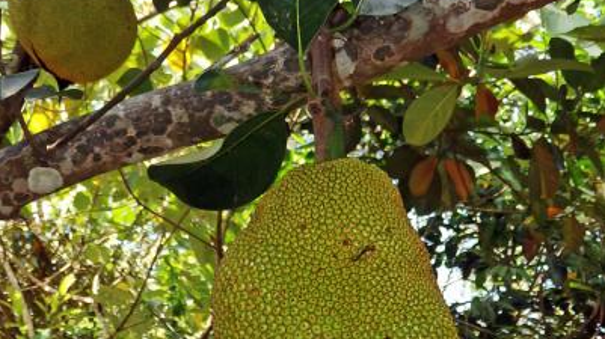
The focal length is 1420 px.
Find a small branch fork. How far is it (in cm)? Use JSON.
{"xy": [323, 95], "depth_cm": 146.2}
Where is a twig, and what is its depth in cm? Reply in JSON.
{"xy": [153, 64], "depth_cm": 169.1}
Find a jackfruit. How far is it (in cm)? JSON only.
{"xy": [334, 324], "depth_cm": 139.3}
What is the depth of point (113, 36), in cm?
212.6
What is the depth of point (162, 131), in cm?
171.4
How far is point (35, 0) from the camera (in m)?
2.079
